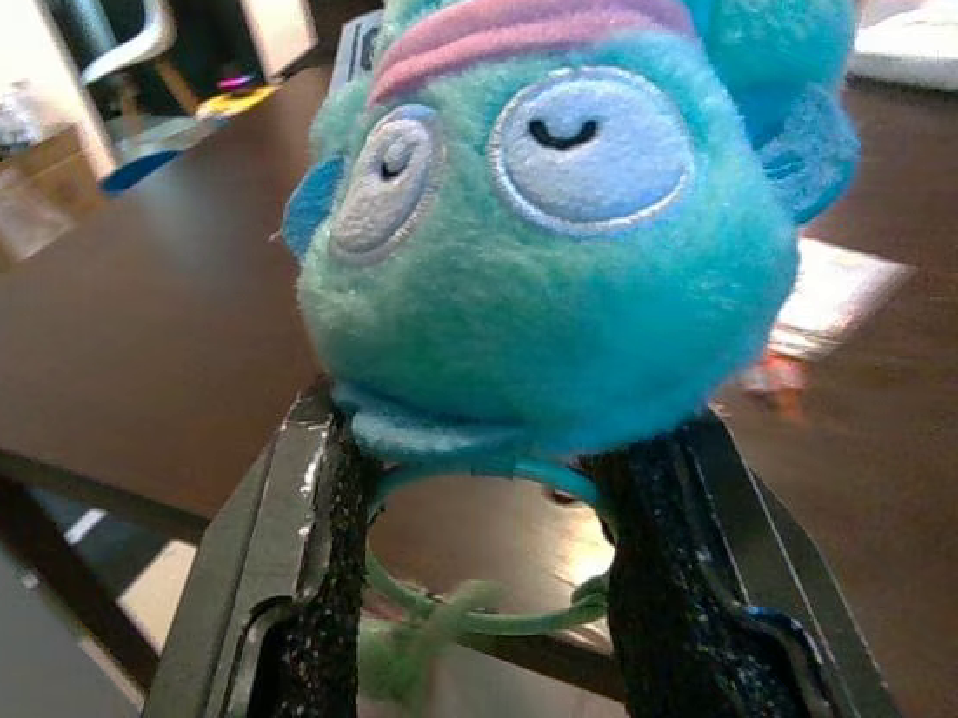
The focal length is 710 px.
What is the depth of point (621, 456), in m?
0.08
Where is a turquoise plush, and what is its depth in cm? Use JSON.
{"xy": [543, 218], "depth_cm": 7.3}
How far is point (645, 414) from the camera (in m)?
0.08
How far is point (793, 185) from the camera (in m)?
0.08
